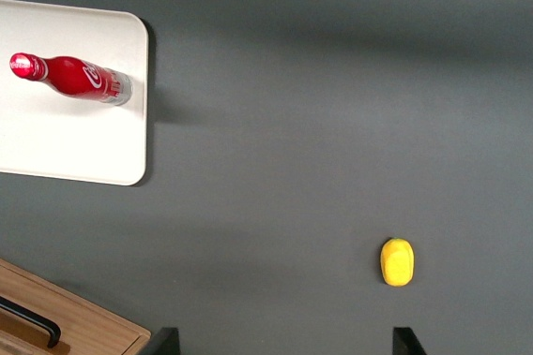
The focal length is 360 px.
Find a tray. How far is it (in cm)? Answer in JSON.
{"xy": [54, 135], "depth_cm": 58.8}
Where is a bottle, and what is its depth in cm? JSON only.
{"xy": [76, 78], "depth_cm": 44.9}
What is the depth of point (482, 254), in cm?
60.4
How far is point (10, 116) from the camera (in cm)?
58.5
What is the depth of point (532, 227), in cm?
59.3
